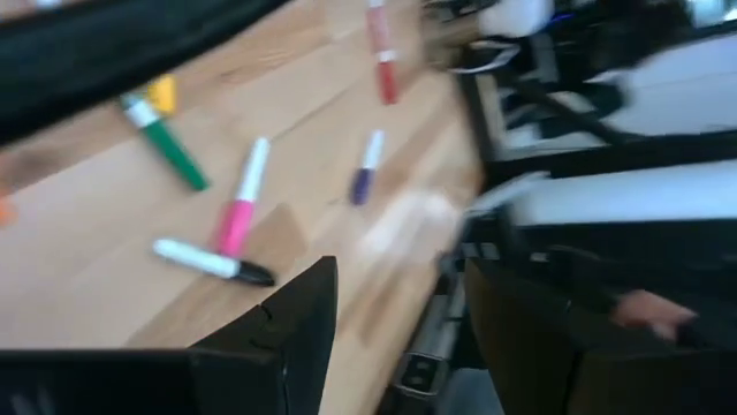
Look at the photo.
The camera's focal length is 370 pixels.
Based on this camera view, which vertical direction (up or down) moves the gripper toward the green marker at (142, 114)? Up
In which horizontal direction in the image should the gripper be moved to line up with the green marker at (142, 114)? Left
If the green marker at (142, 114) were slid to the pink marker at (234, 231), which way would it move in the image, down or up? Down
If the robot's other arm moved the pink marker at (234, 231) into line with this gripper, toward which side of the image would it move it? Right
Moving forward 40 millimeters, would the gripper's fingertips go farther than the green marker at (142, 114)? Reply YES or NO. NO
